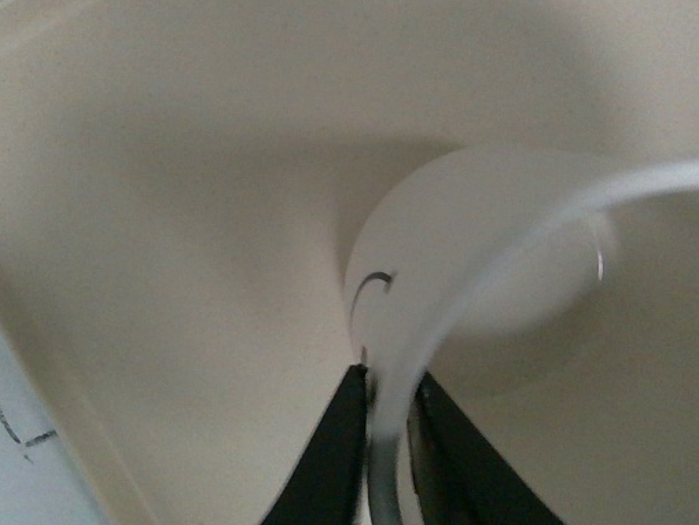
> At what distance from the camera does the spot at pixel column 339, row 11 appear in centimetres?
16.1 cm
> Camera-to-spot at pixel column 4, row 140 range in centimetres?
16.1 cm
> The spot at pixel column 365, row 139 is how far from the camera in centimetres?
16.5 cm
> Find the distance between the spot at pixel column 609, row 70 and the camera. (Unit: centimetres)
16.7 cm
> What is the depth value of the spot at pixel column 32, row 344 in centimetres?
16.8 cm
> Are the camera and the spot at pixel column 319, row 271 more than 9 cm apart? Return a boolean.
True
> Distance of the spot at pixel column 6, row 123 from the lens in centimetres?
16.0 cm
